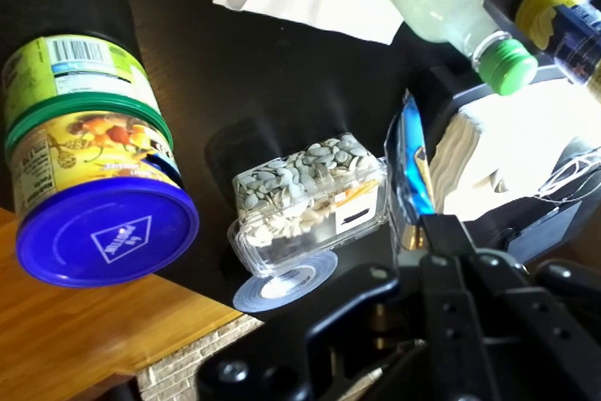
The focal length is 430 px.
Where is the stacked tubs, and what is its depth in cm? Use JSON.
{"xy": [90, 152], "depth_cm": 22.3}
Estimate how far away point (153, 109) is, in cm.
27.1
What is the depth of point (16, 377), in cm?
203.7
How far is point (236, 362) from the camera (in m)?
0.087
